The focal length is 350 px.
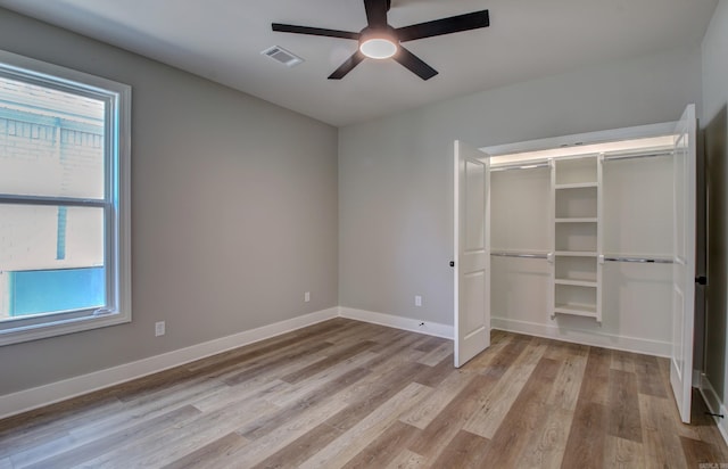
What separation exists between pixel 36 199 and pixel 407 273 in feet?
12.1

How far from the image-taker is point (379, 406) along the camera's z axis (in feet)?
8.47

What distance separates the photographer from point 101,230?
2.94m

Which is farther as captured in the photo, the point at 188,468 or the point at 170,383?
the point at 170,383

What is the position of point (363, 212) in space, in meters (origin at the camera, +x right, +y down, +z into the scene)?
(-0.01, -0.32, 5.03)

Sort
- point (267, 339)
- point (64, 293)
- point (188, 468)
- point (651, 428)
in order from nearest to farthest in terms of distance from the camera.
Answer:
point (188, 468)
point (651, 428)
point (64, 293)
point (267, 339)

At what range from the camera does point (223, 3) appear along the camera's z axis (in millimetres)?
2426

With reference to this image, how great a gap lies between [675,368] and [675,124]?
2009mm

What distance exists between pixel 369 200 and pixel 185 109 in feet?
8.17

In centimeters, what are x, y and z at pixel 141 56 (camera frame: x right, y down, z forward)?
(-196, -157, 309)

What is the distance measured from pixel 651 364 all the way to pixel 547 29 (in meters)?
3.19

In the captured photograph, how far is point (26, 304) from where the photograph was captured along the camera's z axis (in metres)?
2.58

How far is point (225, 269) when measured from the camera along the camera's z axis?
12.4 feet

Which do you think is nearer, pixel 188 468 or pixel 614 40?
pixel 188 468

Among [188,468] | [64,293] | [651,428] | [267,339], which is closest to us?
[188,468]

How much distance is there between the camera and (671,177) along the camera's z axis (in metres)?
3.54

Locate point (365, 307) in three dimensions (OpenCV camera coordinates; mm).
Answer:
(24, 1047, 5008)

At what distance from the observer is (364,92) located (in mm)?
3949

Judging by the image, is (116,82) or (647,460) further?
(116,82)

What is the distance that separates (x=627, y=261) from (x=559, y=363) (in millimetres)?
1386

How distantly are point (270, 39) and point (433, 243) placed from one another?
280 cm

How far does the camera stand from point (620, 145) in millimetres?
3734

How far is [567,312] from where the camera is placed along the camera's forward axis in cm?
390
